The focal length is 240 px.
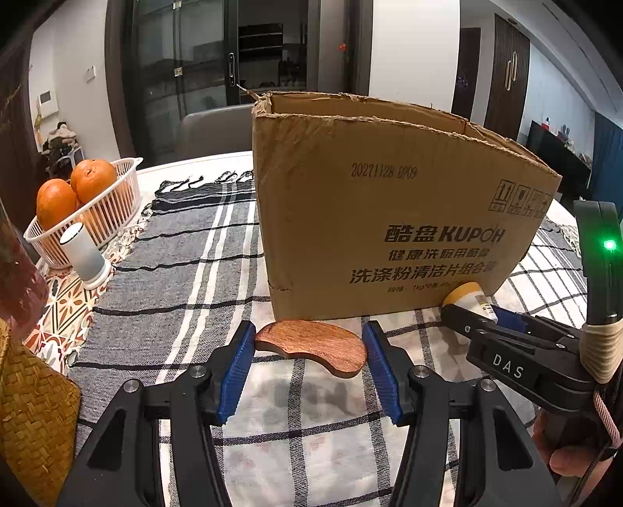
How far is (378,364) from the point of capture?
0.297 feet

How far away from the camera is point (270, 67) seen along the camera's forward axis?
8.140ft

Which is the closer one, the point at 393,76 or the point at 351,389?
the point at 351,389

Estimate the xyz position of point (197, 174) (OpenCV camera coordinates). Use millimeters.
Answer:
(-220, -178, 415)

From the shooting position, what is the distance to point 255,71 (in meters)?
2.492

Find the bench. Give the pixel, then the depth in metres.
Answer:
[187, 273], 0.222 metres

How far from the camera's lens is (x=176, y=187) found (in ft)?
1.221

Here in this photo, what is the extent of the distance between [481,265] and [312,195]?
0.152 m

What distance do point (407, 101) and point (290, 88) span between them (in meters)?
2.115

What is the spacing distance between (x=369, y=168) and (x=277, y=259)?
69 millimetres

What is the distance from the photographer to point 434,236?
0.431ft

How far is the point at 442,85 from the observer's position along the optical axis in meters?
0.995

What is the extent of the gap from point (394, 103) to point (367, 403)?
0.266 meters

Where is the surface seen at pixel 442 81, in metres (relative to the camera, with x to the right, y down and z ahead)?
(0.824, -1.130, 0.972)

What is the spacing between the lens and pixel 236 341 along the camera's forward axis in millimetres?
97

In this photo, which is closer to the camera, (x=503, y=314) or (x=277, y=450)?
(x=277, y=450)

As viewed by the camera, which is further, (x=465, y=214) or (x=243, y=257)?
(x=243, y=257)

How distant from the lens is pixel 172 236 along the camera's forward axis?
0.267m

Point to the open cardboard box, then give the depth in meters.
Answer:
(389, 203), 0.113 meters
